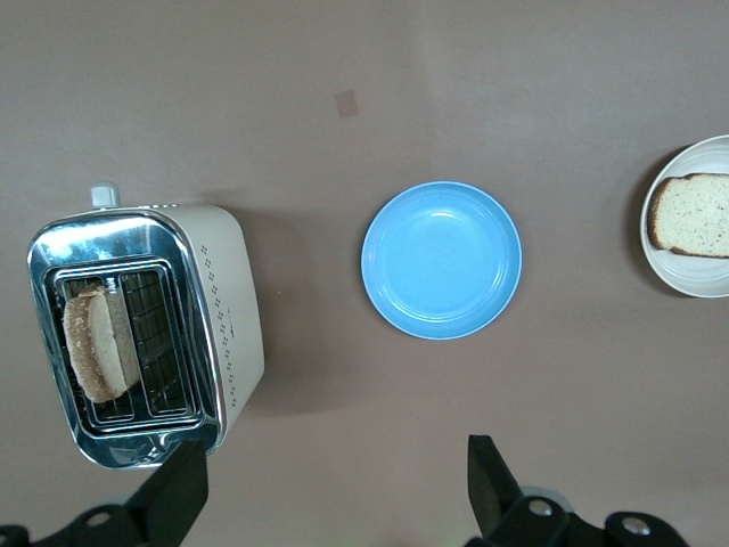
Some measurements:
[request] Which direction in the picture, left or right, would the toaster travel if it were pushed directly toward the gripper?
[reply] Right
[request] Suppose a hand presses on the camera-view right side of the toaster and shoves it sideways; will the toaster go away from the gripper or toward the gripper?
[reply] Away from the gripper
